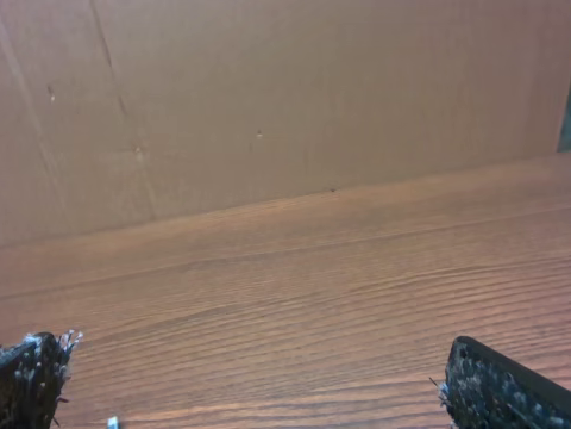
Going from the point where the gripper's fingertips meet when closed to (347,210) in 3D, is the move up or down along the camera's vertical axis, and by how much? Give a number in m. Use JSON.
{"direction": "up", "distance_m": 0.040}

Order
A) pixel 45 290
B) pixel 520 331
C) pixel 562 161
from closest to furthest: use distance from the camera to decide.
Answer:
pixel 520 331
pixel 45 290
pixel 562 161

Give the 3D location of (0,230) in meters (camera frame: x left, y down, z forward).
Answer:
(0.485, 0.027, 0.622)

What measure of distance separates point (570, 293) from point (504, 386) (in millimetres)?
357

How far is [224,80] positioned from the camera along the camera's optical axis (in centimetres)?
56.0

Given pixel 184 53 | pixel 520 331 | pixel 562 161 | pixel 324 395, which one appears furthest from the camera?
pixel 562 161

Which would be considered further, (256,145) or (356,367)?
(256,145)

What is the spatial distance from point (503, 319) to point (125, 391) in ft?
1.085

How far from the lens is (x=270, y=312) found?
1.280 feet

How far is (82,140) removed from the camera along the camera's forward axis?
1.886 ft

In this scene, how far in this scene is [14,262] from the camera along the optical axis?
1.862 feet

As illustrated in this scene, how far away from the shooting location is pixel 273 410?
0.953 ft

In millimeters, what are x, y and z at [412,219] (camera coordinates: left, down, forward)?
(-166, 7, 520)

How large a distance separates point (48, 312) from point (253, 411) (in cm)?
29.7

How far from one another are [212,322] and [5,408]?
327 millimetres

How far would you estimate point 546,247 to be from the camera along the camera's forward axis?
42.8 cm

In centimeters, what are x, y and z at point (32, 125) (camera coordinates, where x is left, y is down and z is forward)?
(38.5, -13.5, 55.8)

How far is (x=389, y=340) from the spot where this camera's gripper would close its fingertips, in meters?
0.272

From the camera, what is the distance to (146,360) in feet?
1.152

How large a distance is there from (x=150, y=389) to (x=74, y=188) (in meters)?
0.411

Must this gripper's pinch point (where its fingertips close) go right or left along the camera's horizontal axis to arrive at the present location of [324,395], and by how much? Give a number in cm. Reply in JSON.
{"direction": "right", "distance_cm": 3.5}

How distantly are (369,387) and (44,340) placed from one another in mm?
266

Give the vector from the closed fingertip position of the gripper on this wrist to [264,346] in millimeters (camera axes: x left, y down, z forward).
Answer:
(13, 85, 256)

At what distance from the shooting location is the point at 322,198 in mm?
622

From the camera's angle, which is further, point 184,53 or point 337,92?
point 337,92

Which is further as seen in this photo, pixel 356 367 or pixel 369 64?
pixel 369 64

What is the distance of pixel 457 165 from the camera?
648mm
